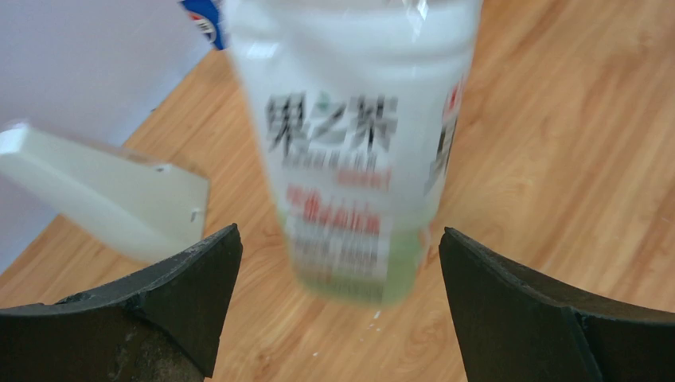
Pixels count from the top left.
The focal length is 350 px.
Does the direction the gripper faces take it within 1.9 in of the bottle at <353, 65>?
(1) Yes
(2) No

(2)

